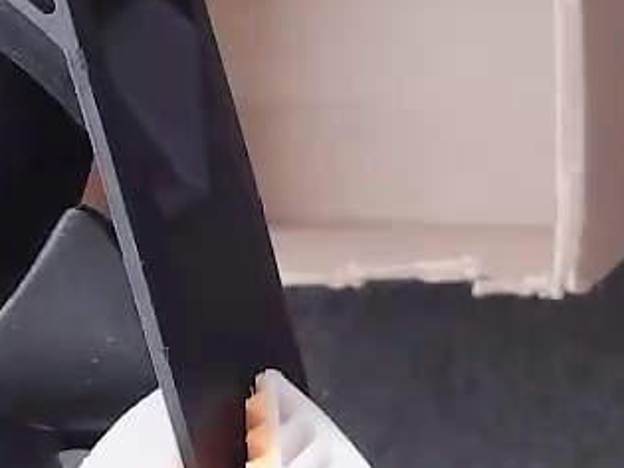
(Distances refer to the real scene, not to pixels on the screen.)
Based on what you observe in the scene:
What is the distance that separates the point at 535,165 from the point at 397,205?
0.044 m

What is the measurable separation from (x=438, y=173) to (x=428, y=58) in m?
0.033

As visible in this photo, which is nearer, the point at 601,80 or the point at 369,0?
the point at 601,80

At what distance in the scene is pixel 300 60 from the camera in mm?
330

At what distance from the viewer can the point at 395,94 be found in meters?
0.317

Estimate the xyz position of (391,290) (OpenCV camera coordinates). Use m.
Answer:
(0.024, 0.017, 0.327)

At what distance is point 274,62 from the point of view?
13.14 inches

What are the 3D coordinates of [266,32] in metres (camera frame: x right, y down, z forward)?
(-0.014, -0.062, 0.334)

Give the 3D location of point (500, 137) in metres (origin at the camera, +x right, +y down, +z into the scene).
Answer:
(0.054, -0.027, 0.304)

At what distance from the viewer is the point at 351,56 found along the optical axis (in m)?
0.322

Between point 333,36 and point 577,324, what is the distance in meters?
0.112

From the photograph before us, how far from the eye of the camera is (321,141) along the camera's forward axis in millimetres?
329

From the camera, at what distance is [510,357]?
1.024 feet

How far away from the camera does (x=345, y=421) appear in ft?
1.104

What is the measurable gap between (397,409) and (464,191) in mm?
70

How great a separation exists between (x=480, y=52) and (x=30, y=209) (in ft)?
0.582

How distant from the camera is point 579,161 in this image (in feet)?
0.683

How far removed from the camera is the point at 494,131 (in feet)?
1.000

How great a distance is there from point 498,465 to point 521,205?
78mm
